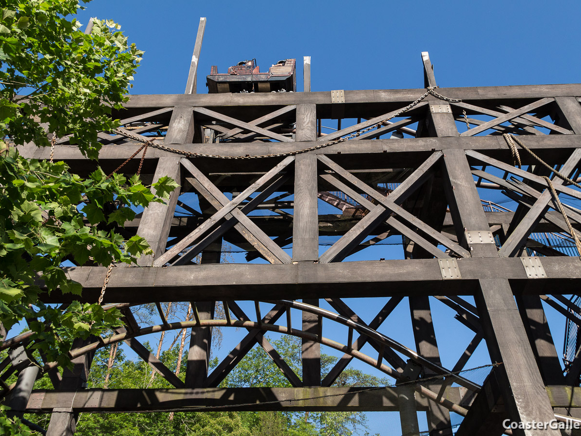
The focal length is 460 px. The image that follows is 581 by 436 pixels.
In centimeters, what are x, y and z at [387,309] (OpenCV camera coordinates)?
(207, 195, 973)

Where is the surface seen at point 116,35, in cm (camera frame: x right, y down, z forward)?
(-245, -257, 650)

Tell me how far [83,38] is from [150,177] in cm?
368

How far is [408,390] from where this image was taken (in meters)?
5.95

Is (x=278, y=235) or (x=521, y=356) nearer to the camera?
(x=521, y=356)

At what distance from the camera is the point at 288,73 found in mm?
14271

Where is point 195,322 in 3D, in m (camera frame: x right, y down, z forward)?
(-1.75, 1.93, 8.51)

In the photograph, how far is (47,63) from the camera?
5820 millimetres

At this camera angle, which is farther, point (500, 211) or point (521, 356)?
point (500, 211)

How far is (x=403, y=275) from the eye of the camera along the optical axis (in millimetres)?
5609

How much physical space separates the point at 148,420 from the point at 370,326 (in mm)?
16919

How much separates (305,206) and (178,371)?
2392cm

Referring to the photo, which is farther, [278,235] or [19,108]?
[278,235]

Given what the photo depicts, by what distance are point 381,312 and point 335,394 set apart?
240 cm

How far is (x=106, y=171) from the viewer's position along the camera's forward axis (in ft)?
24.9

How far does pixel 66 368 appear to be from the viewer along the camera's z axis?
34.6ft

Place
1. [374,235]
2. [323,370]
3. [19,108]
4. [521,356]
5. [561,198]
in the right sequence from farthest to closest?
[323,370]
[374,235]
[561,198]
[19,108]
[521,356]

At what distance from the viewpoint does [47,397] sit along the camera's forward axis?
8.29 meters

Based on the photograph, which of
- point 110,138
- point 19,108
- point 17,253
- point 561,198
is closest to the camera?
point 17,253

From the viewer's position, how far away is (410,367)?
8.28 meters

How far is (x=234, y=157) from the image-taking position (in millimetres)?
7163

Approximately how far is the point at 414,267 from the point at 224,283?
2.36 m

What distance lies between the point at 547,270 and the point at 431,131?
10.4ft
